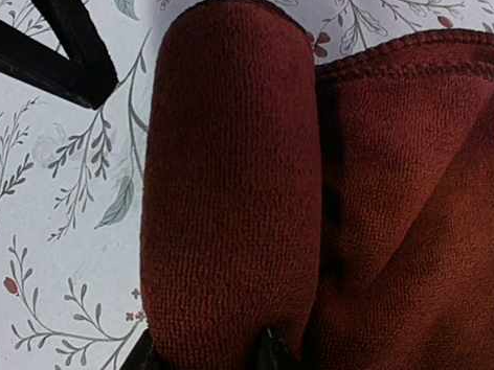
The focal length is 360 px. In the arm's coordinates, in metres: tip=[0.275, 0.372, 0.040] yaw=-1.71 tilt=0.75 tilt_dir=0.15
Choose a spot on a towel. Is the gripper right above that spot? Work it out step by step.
Towel: at (345, 207)
Spot straight below the gripper: (209, 340)
Offset right in the image: about 0.041 m
Offset up in the image: about 0.037 m
Image right, in the arm's axes = (cos(yaw), sin(yaw)) = (cos(-1.71), sin(-1.71)) = (-0.139, -0.990)
Image up, in the arm's axes = (-sin(yaw), cos(yaw)) = (0.990, -0.139)
Move = offset right * image right + offset up * image up = 0.041 * (-0.139, -0.990) + 0.037 * (0.990, -0.139) = (0.031, -0.046) m
Target = tip + move = (0.275, 0.372) + (0.031, -0.046) = (0.306, 0.326) m
Length of the move = sqrt(0.031^2 + (-0.046)^2) = 0.055 m
Lined up (within 0.02 m)? 0.055 >= 0.02, so no
